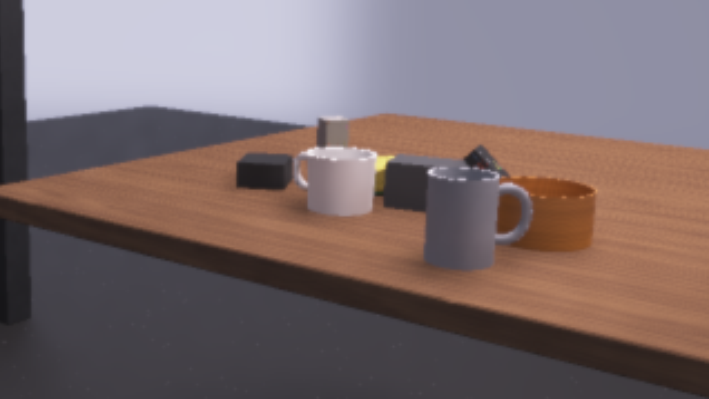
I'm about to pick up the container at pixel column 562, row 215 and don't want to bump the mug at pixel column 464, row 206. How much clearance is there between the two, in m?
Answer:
Roughly 0.04 meters
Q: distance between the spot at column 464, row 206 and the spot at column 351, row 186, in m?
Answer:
Roughly 0.22 meters
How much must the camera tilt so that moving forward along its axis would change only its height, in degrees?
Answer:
Roughly 77°
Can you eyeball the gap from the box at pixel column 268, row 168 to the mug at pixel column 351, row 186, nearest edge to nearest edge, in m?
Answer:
Roughly 0.04 meters
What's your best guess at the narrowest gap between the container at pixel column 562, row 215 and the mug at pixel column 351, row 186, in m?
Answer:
Roughly 0.14 meters
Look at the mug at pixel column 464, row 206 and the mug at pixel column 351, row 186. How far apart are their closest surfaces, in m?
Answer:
Roughly 0.16 meters
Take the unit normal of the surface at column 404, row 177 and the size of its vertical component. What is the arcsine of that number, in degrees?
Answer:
Roughly 1°
